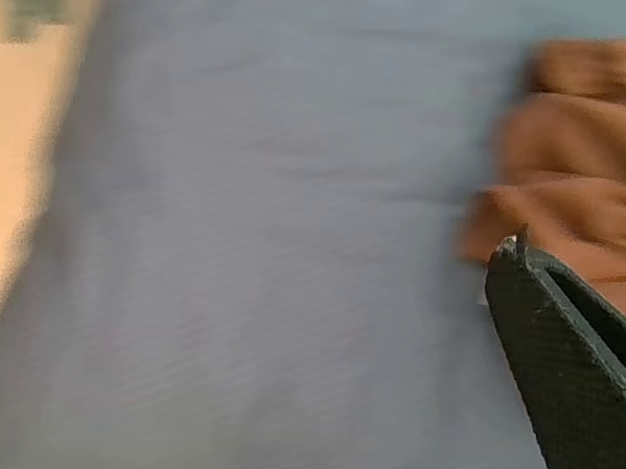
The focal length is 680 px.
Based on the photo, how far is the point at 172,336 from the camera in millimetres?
448

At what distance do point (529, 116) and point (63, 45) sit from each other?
95.9cm

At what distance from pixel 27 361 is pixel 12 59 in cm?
92.1

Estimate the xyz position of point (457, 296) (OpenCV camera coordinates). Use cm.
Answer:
(9.9, 4.4, 50.8)

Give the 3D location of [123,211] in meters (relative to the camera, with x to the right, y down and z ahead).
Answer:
(-0.134, -0.017, 0.466)

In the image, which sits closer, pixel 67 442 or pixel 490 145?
pixel 67 442

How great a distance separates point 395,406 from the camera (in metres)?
0.471

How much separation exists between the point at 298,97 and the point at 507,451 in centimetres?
29.2

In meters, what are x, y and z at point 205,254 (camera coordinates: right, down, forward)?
(-0.076, 0.014, 0.468)

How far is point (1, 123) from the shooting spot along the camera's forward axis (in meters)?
1.125

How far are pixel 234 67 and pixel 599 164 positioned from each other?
0.268 m

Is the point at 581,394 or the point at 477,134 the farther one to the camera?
the point at 477,134

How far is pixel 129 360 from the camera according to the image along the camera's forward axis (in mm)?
440

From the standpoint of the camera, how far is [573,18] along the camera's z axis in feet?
2.069

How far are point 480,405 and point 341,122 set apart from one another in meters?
0.226

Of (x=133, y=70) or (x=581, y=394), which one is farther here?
(x=133, y=70)

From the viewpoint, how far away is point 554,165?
532mm

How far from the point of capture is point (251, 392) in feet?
1.480

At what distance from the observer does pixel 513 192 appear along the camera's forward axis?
487 mm

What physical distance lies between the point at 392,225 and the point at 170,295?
17.0 cm

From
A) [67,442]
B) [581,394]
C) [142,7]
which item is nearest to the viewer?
[581,394]

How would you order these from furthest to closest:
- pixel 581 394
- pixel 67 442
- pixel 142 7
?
pixel 142 7, pixel 67 442, pixel 581 394

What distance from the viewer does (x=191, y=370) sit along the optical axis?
44.6 cm
